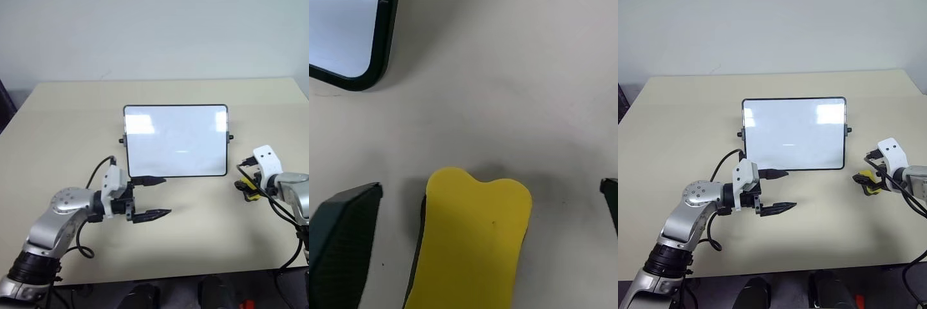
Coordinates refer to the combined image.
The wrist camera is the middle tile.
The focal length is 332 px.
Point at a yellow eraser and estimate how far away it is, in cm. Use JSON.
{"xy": [470, 257], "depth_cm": 9.7}
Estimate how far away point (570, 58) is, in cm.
11.8
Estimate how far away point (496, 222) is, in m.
0.100
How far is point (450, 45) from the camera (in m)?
0.118
